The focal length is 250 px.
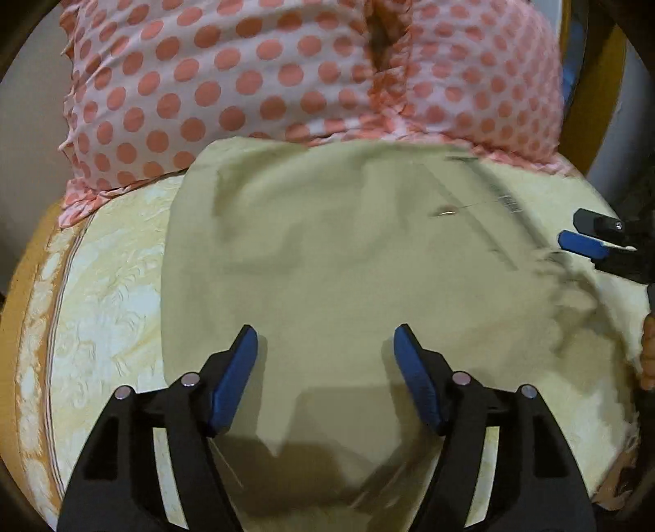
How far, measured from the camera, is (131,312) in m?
0.139

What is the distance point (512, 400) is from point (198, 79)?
33.2cm

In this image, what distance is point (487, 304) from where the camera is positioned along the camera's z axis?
13.2cm

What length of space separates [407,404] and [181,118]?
0.310 meters

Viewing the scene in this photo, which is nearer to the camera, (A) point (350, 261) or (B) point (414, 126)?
(A) point (350, 261)

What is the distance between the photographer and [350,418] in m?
0.107

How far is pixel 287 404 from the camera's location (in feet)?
0.363

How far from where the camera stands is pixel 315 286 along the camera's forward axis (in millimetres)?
140

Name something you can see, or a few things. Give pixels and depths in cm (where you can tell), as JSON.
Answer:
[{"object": "bed", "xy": [102, 310]}, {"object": "pants", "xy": [327, 262], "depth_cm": 14.9}]

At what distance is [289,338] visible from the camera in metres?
0.121

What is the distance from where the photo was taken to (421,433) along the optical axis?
9.7 cm

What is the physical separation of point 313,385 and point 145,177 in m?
0.293

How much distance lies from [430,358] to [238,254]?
114 mm

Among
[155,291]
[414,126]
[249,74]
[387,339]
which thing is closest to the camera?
[387,339]

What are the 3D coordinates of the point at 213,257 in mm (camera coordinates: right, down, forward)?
(-66, -6, 136)

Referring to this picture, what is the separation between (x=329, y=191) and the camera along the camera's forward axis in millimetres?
179

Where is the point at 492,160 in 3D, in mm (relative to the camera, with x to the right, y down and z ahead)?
(252, -163, 296)

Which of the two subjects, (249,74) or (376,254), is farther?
(249,74)
